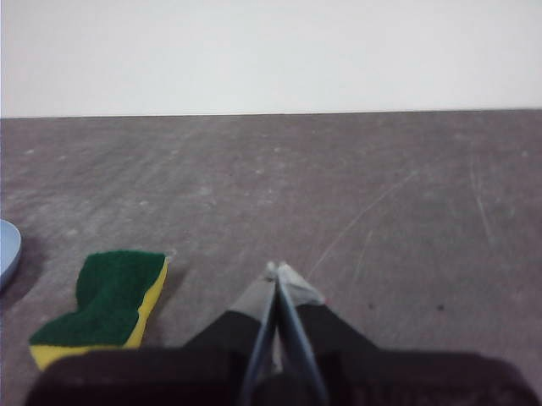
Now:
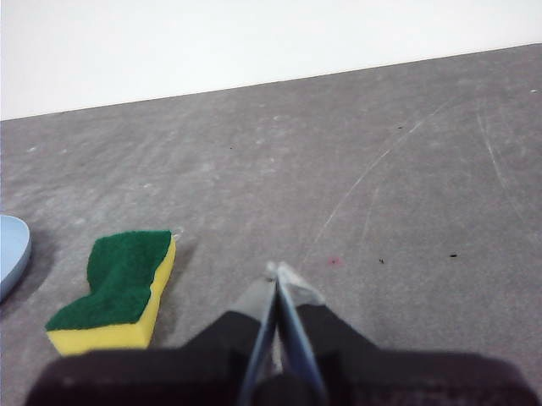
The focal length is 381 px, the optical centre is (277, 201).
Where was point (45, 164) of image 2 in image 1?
[41, 169]
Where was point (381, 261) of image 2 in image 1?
[370, 306]
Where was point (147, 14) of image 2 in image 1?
[163, 36]
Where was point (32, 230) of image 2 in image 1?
[23, 236]
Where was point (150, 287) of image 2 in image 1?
[138, 309]
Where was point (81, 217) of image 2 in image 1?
[74, 228]
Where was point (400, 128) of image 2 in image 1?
[396, 175]
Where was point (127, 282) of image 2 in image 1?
[116, 302]
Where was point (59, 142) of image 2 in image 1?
[58, 148]
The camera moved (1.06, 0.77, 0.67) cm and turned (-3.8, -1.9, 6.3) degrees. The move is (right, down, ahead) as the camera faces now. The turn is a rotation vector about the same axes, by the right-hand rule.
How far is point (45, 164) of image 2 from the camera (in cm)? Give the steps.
In image 1: (41, 169)
Lens distortion: small
Without the rotation = (41, 169) rotated by (3.8, 1.9, -6.3) degrees = (53, 169)
Shift in x = 53 - 45 = 8 px, too small to triangulate
Estimated depth ~ 58.0 cm
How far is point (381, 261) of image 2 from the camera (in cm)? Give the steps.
In image 1: (370, 306)
Lens distortion: small
Without the rotation = (370, 306) rotated by (3.8, 1.9, -6.3) degrees = (392, 269)
Shift in x = 392 - 381 = 11 px
Pixels from centre = 392 - 277 = 115 px
Depth = (focal length * move right - pixels from centre * move ahead) / shift = (381 * 1.06 - 115 * 0.67) / 11 = (403.86 - 77.05) / 11 = 326.81 / 11 = 29.7 cm
